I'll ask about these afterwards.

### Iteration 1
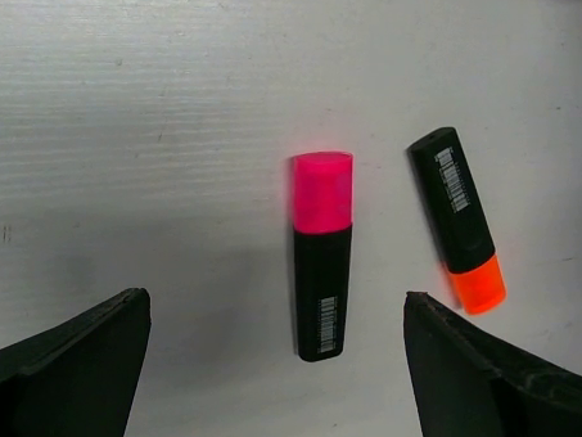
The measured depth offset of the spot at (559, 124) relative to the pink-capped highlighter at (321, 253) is 4.0 centimeters.
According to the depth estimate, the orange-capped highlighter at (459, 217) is 24.7 centimeters from the camera.

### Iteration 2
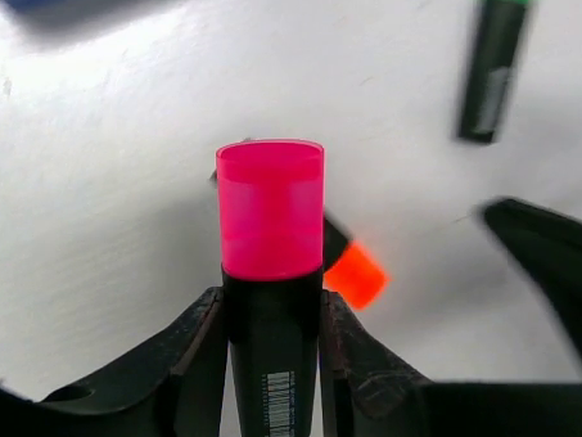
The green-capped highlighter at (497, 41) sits 26.1 centimeters from the camera.
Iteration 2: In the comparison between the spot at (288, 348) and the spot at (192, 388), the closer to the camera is the spot at (192, 388).
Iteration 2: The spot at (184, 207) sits 24.1 centimeters from the camera.
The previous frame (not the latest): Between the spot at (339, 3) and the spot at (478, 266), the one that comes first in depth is the spot at (339, 3).
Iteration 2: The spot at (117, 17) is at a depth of 21.8 centimeters.
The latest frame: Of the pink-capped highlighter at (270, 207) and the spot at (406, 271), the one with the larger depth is the spot at (406, 271).
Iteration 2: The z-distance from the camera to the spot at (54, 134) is 21.8 centimeters.
